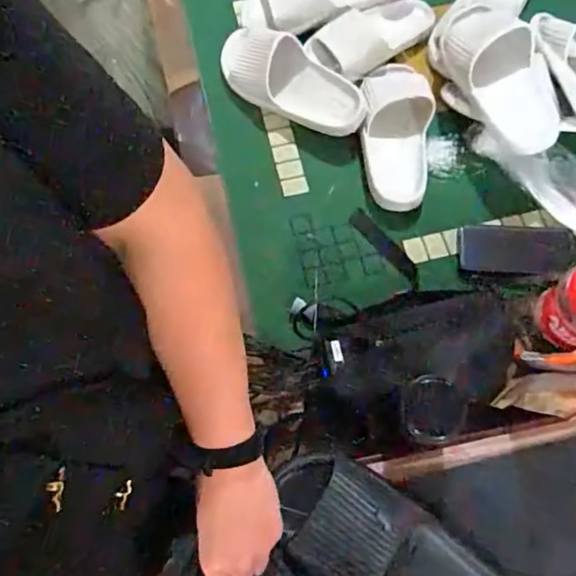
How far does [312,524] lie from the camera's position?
527mm

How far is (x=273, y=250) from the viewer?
78.1cm

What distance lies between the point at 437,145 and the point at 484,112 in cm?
8.1

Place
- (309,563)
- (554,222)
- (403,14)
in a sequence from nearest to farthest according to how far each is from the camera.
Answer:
(309,563), (554,222), (403,14)

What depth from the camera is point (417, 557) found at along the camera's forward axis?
1.673ft

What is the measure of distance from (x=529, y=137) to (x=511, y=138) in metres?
0.023

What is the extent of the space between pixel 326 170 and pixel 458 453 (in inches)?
17.32

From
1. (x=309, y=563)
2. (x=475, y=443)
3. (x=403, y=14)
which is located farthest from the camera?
(x=403, y=14)

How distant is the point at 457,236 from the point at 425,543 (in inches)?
16.65

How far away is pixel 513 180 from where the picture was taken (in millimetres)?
785

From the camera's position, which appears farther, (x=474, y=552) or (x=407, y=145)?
(x=407, y=145)

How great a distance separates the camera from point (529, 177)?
0.780 metres

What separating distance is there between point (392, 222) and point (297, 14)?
0.386 m

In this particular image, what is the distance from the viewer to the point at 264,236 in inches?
31.05

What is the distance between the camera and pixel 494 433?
597 mm

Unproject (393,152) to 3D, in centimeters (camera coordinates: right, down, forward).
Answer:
(15.5, -20.0, 78.4)

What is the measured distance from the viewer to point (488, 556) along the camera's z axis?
51.7 centimetres

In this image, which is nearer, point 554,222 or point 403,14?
point 554,222

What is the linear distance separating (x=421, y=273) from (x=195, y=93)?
1.517 feet

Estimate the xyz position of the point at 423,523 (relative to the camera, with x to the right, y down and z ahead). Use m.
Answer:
(0.132, 0.231, 0.520)

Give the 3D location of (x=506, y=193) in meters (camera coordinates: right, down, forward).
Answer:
(0.323, -0.139, 0.784)

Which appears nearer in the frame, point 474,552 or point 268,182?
point 474,552

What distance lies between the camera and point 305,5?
2.836 ft
